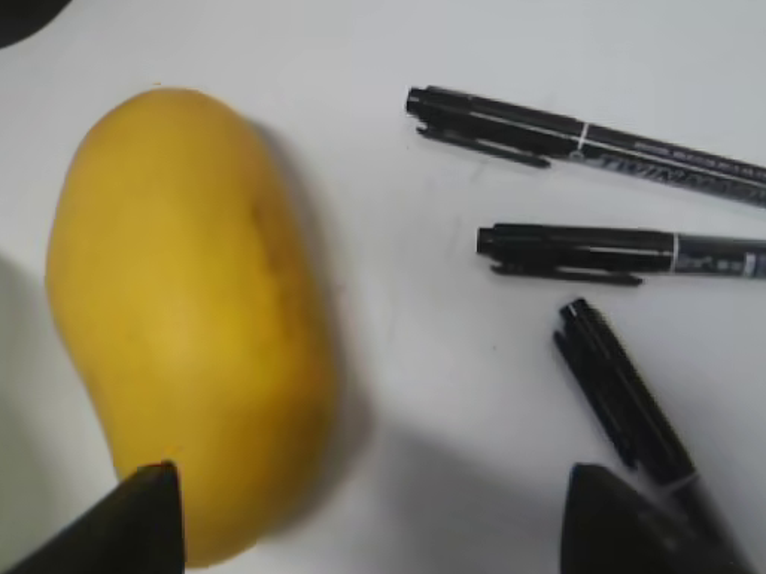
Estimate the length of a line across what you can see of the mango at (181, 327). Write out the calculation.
Real size ≈ 6.3 cm
Edge pixels: (77, 370), (316, 272)
Size in the image = √((316 - 77)² + (370 - 272)²) = 258 px
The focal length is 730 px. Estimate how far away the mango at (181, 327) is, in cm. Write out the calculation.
Depth = focal length · real size / size in the image = 730 · 6.3 / 258 = 17.8 cm
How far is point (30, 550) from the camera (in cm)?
21.9
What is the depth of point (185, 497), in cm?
16.4
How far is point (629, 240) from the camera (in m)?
0.192
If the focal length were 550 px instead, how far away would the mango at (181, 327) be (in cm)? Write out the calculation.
Depth = focal length · real size / size in the image = 550 · 6.3 / 258 = 13.4 cm
